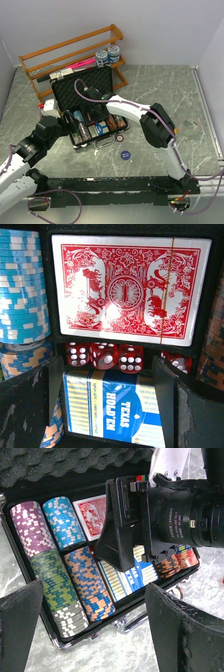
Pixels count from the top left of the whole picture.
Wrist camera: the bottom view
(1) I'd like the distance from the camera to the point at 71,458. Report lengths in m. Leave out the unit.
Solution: 0.27
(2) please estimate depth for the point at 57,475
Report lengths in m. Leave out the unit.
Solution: 0.28
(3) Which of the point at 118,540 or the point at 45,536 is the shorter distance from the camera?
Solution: point at 118,540
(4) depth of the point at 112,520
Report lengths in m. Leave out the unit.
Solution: 0.23
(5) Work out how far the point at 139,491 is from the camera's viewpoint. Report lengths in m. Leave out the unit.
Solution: 0.20
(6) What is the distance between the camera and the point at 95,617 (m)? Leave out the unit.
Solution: 0.27
